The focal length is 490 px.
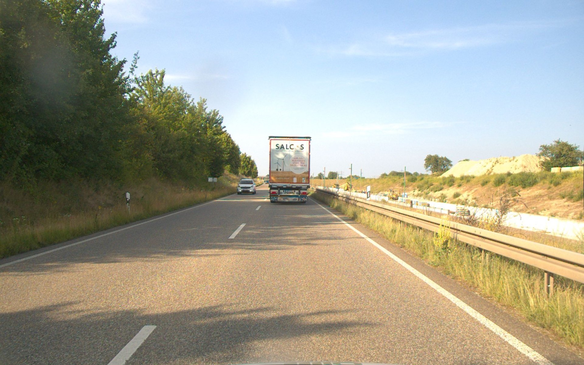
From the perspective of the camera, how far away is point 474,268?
774cm

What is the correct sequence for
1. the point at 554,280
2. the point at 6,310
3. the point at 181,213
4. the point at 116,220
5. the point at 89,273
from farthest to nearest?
the point at 181,213 > the point at 116,220 > the point at 89,273 > the point at 554,280 > the point at 6,310

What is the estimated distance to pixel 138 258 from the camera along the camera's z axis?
32.0 feet

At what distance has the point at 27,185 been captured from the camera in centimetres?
1836

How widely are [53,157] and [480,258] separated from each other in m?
16.4

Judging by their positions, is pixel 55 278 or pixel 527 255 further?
pixel 55 278

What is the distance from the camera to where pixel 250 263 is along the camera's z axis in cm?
910

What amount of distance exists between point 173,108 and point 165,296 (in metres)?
41.5

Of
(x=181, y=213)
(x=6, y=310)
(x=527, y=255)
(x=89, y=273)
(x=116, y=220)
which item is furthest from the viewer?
(x=181, y=213)

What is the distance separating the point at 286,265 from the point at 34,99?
12.6m

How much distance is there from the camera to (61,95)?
734 inches

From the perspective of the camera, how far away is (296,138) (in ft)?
97.8

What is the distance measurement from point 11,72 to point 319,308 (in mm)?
13951

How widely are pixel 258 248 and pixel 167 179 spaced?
31722 mm

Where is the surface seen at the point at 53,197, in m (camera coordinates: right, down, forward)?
(-9.54, 0.67, 19.27)

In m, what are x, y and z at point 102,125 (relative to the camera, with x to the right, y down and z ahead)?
(-9.98, -2.66, 25.23)

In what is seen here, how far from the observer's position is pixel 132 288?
7032mm

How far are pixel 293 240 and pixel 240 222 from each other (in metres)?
5.59

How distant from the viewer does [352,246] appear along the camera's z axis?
37.9ft

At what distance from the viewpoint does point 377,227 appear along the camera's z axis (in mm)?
15122

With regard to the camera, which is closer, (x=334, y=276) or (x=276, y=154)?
(x=334, y=276)

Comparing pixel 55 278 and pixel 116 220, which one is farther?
pixel 116 220

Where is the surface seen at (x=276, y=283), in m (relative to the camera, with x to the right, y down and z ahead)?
(-0.31, 1.50, 7.45)
